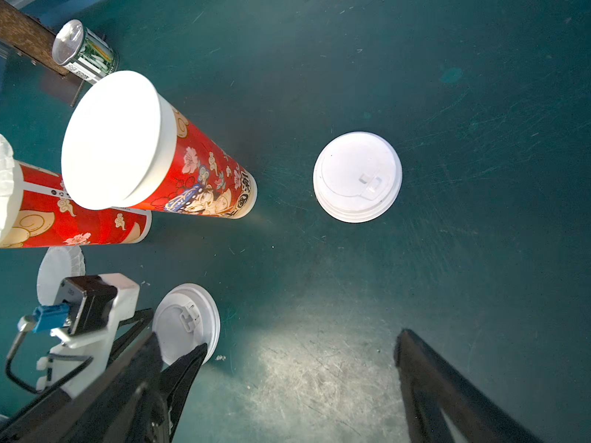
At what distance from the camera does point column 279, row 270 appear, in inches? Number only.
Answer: 11.3
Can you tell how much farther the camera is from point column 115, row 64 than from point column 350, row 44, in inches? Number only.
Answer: 4.3
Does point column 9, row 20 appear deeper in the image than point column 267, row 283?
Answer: yes
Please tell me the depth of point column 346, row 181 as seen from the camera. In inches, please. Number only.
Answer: 10.4
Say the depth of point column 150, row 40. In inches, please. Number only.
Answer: 15.6
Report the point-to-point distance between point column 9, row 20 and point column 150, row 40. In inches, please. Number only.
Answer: 8.4
